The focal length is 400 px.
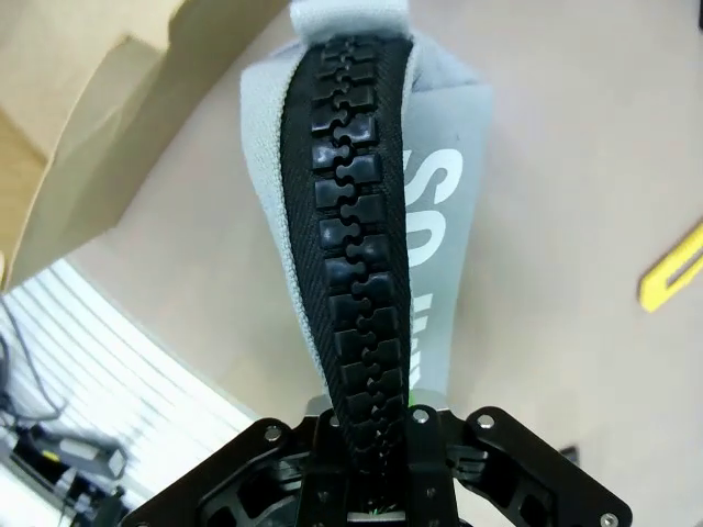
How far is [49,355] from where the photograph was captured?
0.395 meters

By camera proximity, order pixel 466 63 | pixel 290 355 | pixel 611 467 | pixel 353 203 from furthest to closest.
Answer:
pixel 611 467 > pixel 290 355 > pixel 466 63 > pixel 353 203

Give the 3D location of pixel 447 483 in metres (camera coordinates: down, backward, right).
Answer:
(0.047, -0.078, 0.021)

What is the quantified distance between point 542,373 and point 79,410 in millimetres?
537

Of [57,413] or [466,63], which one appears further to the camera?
[57,413]

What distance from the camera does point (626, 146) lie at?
15.8cm

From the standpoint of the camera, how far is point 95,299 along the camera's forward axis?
360 millimetres

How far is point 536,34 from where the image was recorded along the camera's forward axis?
0.142 m

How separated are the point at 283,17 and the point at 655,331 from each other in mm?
268

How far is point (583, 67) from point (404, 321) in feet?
0.507

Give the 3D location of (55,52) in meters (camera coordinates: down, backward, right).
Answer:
(-0.114, -0.143, -0.153)

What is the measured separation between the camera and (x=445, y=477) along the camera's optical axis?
80 millimetres

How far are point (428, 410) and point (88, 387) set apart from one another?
18.69 inches

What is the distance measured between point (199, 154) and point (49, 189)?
81 mm

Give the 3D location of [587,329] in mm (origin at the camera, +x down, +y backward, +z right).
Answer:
(33, -198, 133)

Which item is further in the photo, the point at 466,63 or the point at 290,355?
the point at 290,355

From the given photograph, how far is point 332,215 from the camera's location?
0.247ft

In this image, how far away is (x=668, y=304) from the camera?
190 mm

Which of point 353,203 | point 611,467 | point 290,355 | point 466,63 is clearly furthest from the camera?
point 611,467

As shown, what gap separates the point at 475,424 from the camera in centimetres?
9.8

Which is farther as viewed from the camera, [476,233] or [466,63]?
[476,233]

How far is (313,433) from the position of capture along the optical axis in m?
0.102
